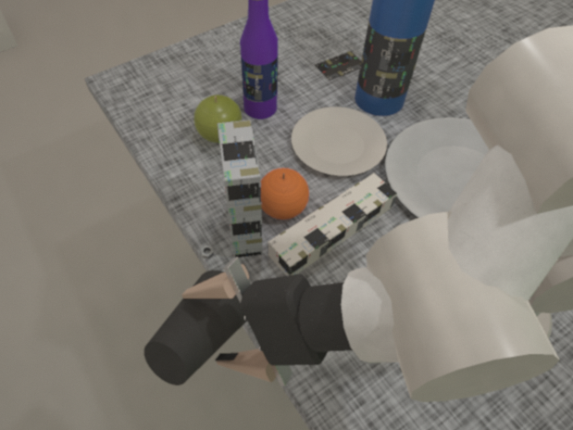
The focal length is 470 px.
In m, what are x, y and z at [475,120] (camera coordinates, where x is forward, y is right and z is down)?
(0.358, 0.140, -0.071)

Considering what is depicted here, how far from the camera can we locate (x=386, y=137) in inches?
31.34

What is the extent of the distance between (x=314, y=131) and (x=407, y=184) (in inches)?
7.09

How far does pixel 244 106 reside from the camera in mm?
810

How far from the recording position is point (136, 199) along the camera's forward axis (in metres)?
1.591

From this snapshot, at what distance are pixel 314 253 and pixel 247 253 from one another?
92 mm

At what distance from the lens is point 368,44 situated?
0.737 meters

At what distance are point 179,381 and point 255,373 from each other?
0.241 ft

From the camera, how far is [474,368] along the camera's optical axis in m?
0.297

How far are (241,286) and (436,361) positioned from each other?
18.9 cm

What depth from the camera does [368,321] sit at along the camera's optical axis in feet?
1.155

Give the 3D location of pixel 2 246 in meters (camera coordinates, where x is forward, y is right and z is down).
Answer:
(1.470, -0.922, 0.101)

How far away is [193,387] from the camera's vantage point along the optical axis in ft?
4.092

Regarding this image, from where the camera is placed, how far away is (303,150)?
758 mm

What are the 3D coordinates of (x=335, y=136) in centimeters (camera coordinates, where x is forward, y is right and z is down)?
(78.9, 8.2, -13.2)

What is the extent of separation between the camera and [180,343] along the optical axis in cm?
44.1

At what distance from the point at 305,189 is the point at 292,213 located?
38mm
